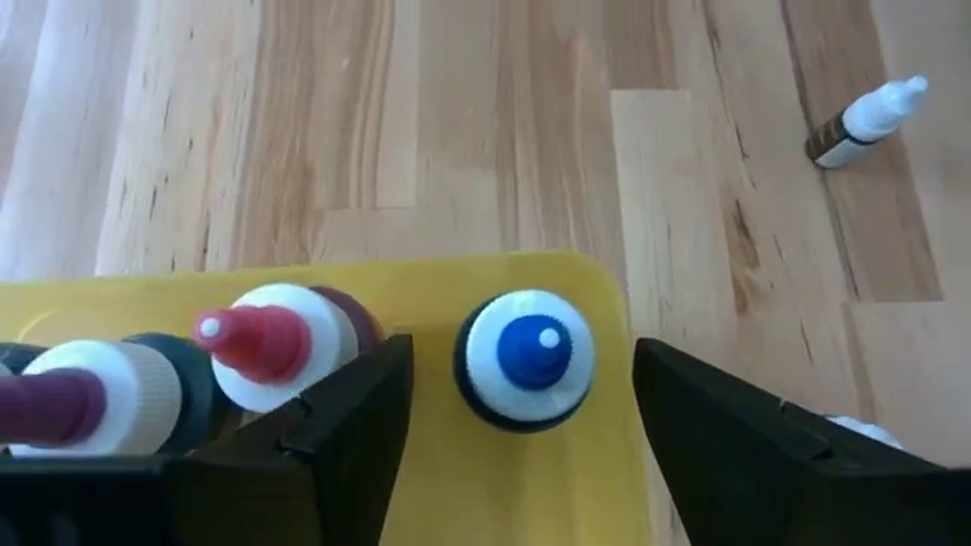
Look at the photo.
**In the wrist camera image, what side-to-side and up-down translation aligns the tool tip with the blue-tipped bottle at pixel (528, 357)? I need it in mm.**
3 millimeters left; 12 millimeters up.

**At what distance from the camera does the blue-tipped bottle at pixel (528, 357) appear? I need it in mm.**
89 millimeters.

